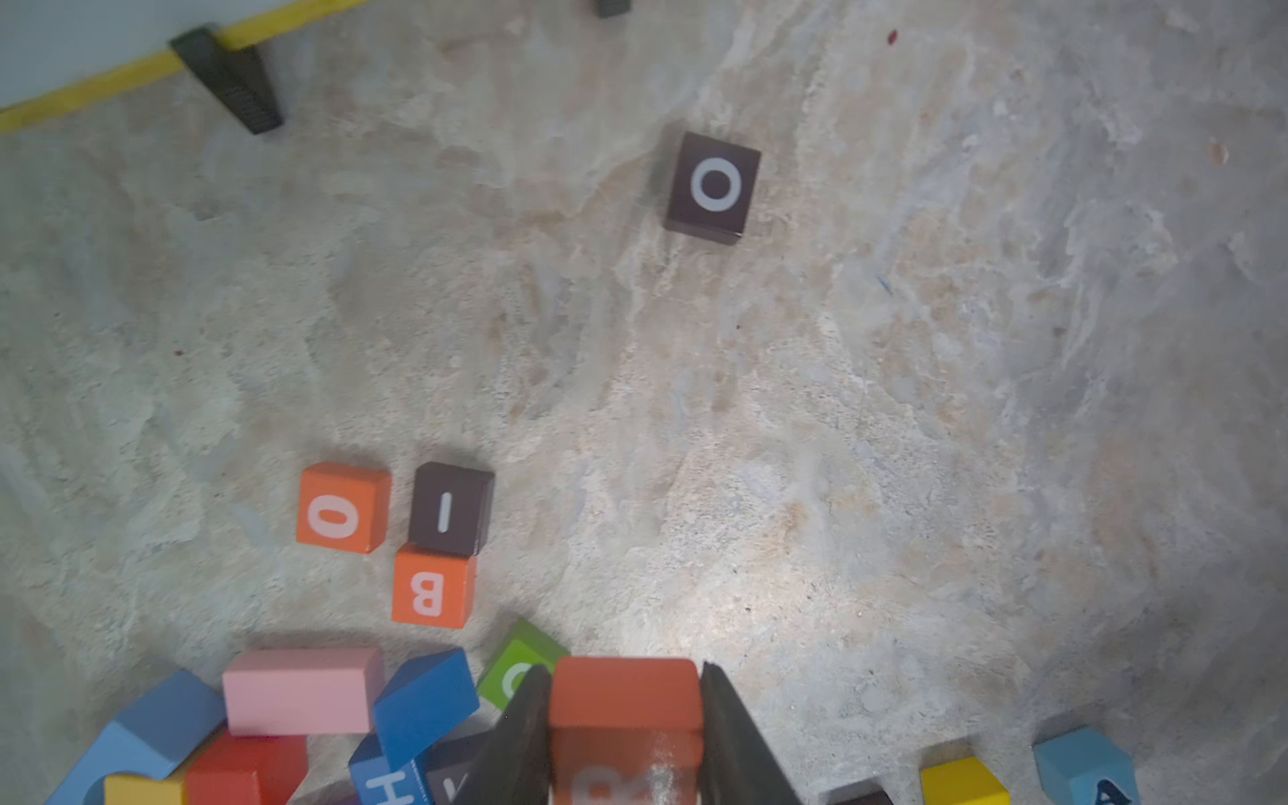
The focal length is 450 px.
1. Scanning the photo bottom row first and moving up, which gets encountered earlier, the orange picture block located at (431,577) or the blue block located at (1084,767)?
The blue block
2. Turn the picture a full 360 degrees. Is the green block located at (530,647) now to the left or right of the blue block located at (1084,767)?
Left
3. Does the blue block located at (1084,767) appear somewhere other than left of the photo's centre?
Yes
